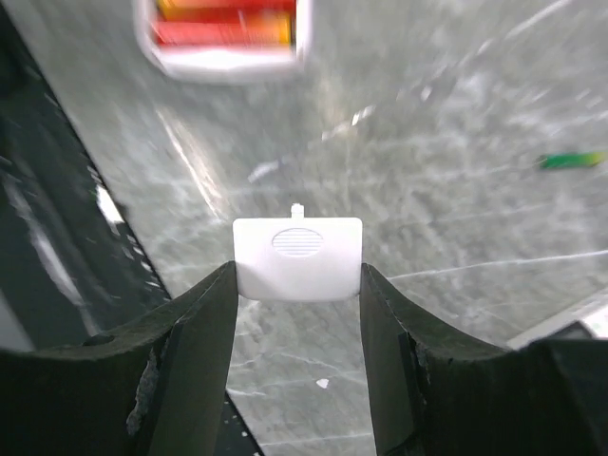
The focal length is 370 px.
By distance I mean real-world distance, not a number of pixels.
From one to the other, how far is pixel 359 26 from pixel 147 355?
29.1 centimetres

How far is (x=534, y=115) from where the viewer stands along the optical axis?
0.945 ft

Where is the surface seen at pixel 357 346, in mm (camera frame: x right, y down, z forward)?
(38, 97, 301)

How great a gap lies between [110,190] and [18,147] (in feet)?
0.264

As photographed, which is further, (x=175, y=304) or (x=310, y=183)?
(x=310, y=183)

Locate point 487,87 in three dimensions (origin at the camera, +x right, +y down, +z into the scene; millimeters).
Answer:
(137, -107, 287)

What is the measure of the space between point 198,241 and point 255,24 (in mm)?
216

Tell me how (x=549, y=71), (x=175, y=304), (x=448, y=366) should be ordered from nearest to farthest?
1. (x=448, y=366)
2. (x=175, y=304)
3. (x=549, y=71)

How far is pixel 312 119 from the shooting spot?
0.291 m

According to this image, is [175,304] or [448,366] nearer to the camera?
[448,366]

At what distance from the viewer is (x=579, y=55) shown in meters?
0.285

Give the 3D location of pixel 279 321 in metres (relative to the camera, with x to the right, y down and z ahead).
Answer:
(-0.025, 0.077, 0.301)

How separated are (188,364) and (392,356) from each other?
0.147ft

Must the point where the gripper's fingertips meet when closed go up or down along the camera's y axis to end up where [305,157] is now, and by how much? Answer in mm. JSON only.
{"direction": "up", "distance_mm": 72}

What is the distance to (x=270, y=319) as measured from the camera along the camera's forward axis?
0.301m

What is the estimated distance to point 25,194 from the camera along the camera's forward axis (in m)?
0.296

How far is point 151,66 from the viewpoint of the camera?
11.46 inches

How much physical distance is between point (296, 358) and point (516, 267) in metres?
0.190

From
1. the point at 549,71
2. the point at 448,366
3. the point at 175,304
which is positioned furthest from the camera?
the point at 549,71

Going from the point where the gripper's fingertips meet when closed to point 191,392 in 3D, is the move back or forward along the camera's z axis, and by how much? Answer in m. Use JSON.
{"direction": "back", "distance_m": 0.064}

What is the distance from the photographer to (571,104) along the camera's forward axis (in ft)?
0.942

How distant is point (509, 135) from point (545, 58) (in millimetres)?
64

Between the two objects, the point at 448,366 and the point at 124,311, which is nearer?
the point at 448,366

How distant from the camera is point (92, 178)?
297mm

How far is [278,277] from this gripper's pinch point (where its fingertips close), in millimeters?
8

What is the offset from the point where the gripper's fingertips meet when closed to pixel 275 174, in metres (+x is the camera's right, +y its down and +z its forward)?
(-0.023, -0.059, 0.145)

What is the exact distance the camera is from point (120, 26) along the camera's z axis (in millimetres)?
290
